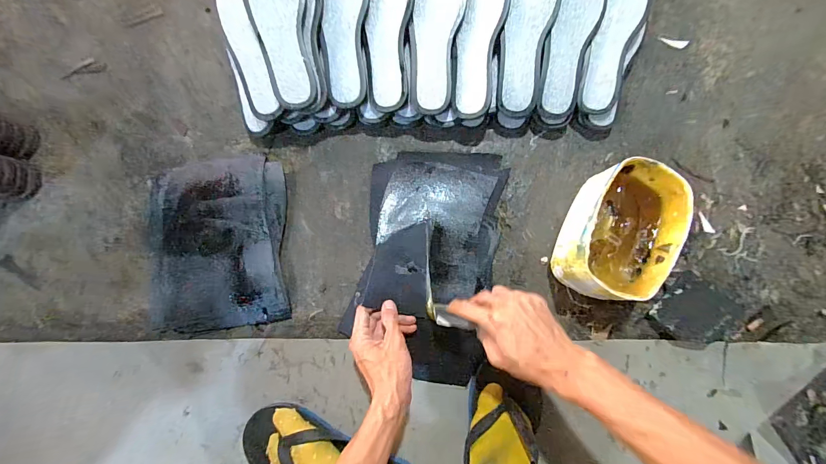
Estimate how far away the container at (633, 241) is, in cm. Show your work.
Edges: (654, 159), (593, 298)
Physical size ≈ 23.1 cm
Size in pixels = sqrt((654 - 593)^2 + (298 - 159)^2) = 152 px
Focal length ≈ 350 px
Depth = focal length * physical size / size in pixels = 350 * 23.1 / 152 = 53.2 cm
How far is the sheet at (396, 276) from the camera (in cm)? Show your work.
Edges: (424, 221), (424, 318)
Physical size ≈ 14.6 cm
Size in pixels = 318 - 221 = 97 px
Depth = focal length * physical size / size in pixels = 350 * 14.6 / 97 = 52.7 cm
